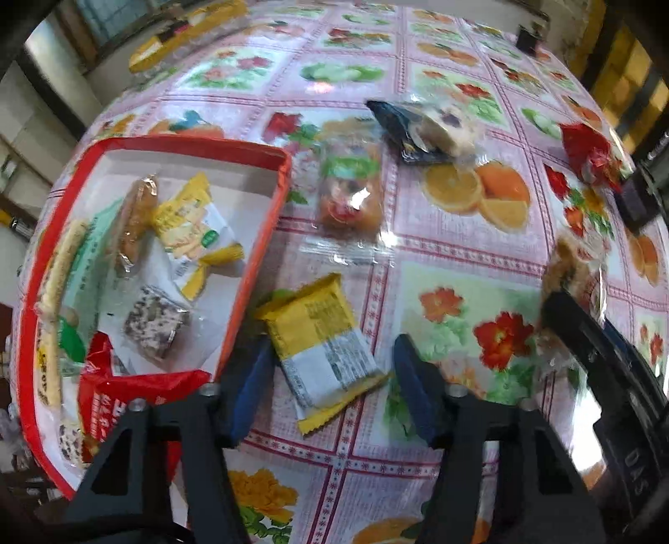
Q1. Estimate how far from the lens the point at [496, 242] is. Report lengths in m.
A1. 0.131

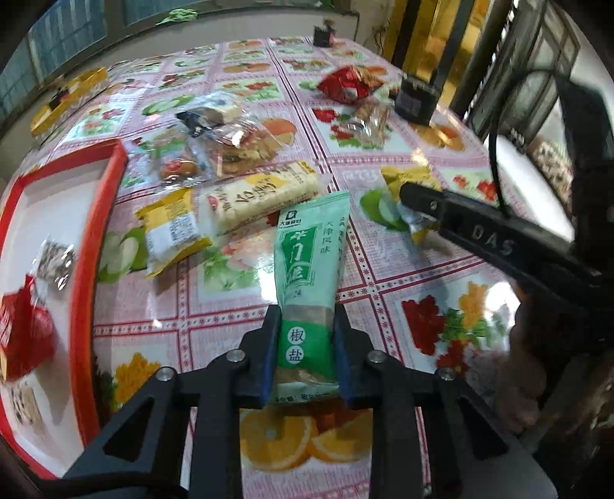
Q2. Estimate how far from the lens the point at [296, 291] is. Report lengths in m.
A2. 0.117

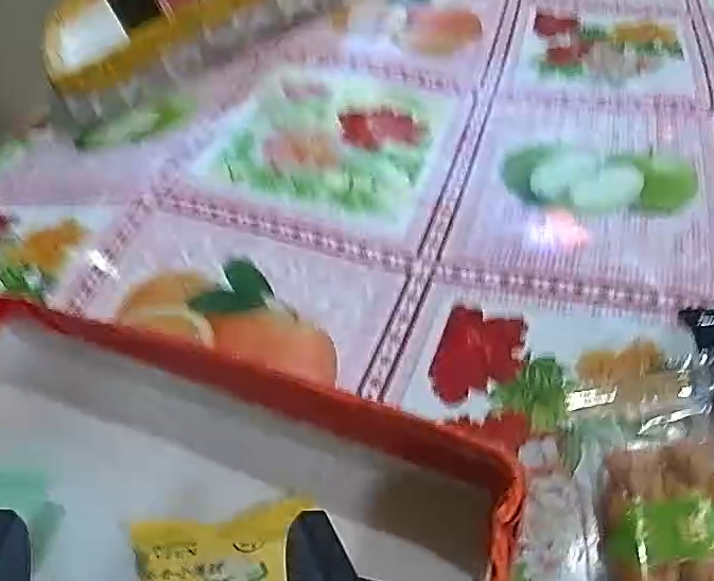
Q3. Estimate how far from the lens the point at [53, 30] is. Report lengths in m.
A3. 0.433

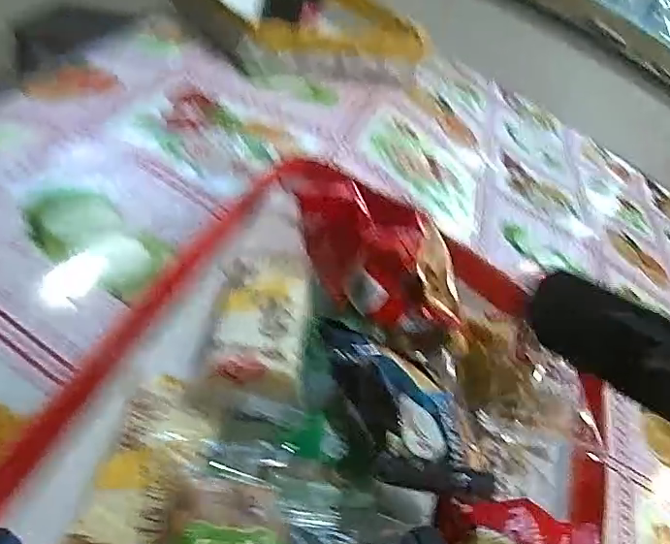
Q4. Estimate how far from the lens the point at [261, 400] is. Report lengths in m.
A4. 0.187

